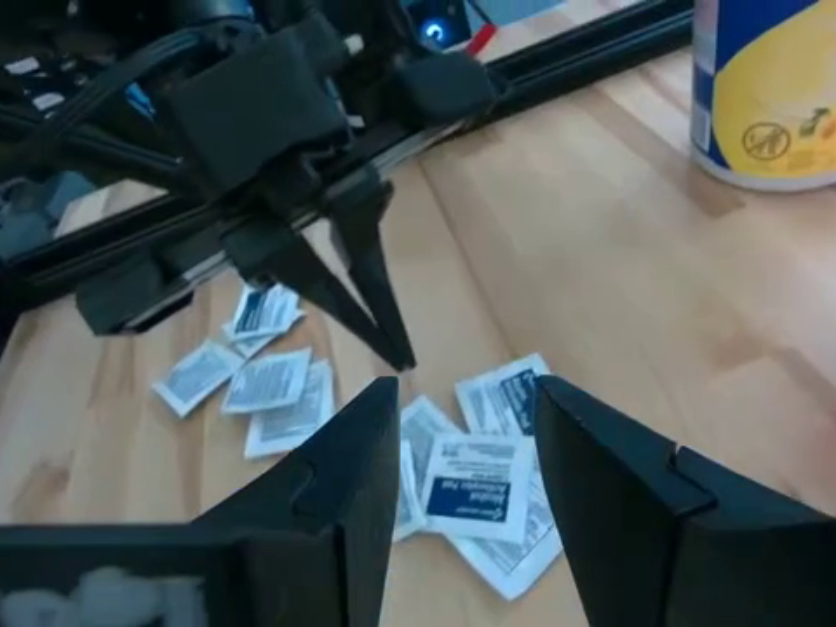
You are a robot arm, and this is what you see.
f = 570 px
Prompt: From which side should air be blown at the narrow white packet at pixel (x=267, y=384) to move it away from the photo's middle, left or right?
Response: right

Prompt: Were the wrist camera rolled upside down about its lens axis, would the narrow white packet at pixel (x=267, y=384) show up to the right or left of the plain white packet at pixel (x=495, y=394)?
Response: right

